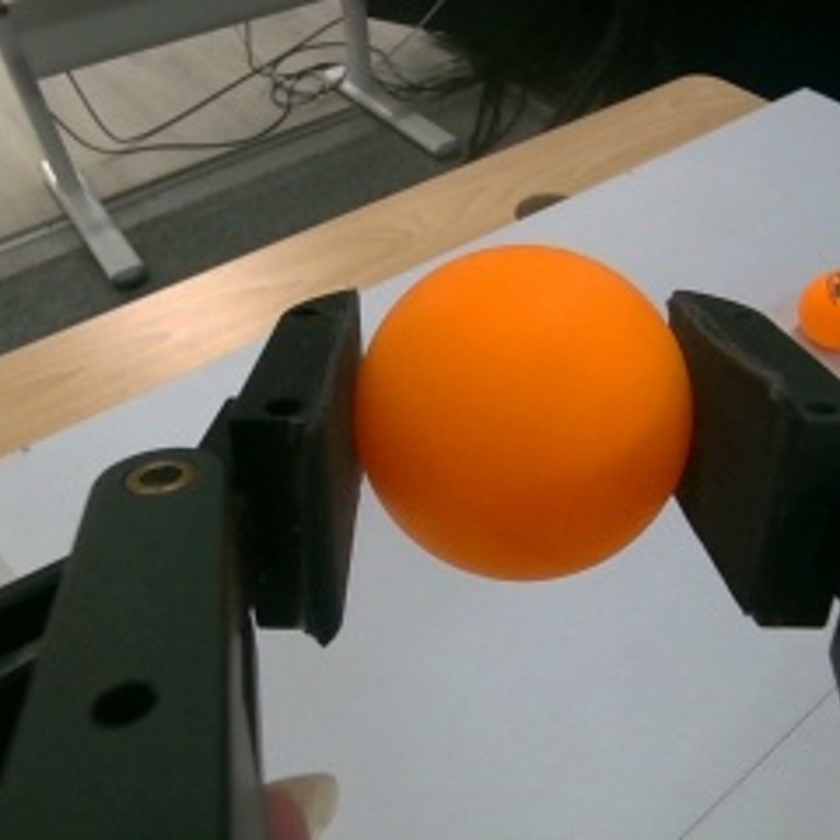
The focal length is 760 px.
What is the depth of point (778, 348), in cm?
9.5
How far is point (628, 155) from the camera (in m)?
0.575
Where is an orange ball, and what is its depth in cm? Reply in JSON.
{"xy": [523, 390], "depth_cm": 9.1}
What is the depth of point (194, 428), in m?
0.366
